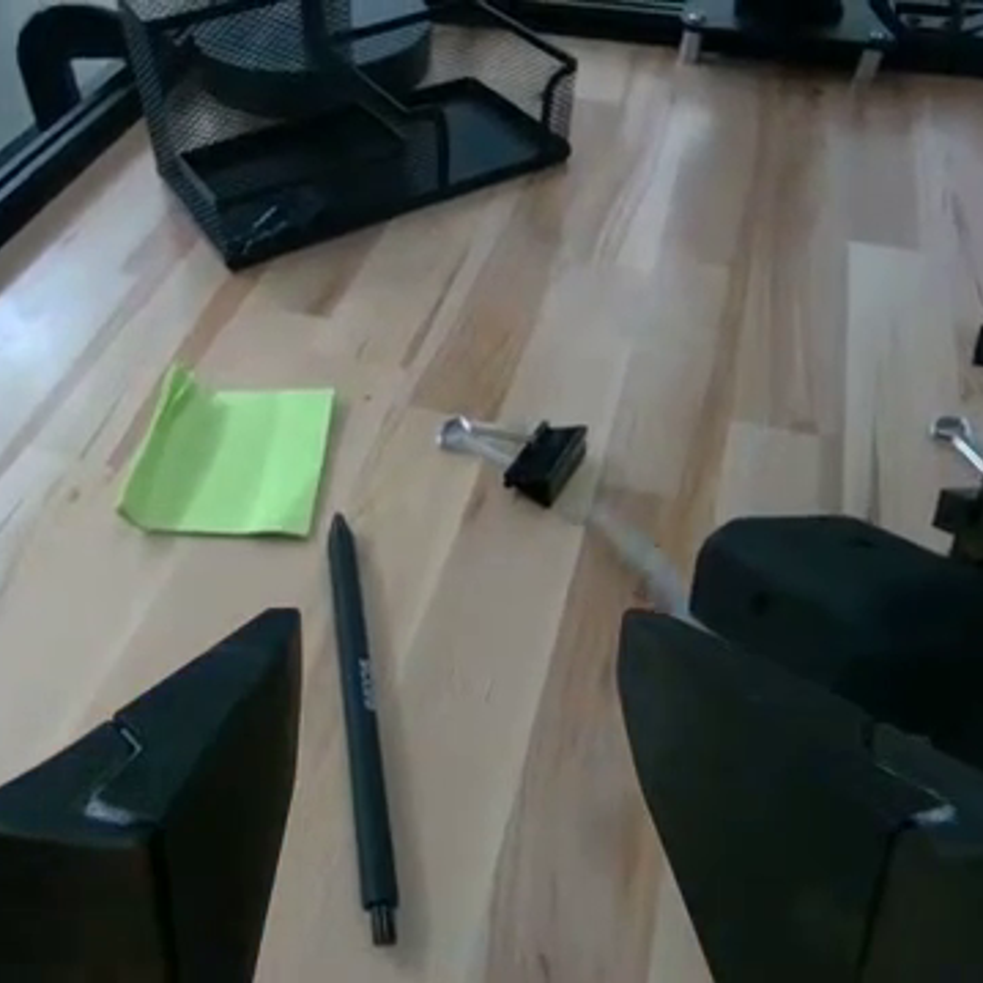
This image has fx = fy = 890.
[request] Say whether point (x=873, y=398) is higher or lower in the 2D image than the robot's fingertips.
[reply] Higher.
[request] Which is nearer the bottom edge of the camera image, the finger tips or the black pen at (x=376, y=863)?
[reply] The black pen at (x=376, y=863).
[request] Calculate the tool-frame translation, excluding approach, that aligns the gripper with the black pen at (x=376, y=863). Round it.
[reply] 0.02 m left and 0.12 m down.
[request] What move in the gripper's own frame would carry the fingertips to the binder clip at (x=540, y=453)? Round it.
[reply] 0.04 m right, 0.04 m down and 0.23 m forward.
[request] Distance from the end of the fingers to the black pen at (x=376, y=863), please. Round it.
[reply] 0.16 m.
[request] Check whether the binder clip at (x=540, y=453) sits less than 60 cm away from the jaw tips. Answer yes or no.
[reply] Yes.
